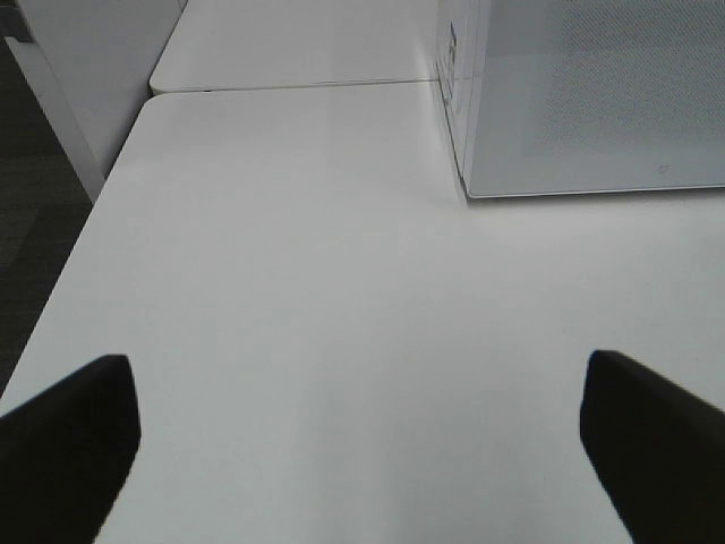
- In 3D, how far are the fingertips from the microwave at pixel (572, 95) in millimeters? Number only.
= 402
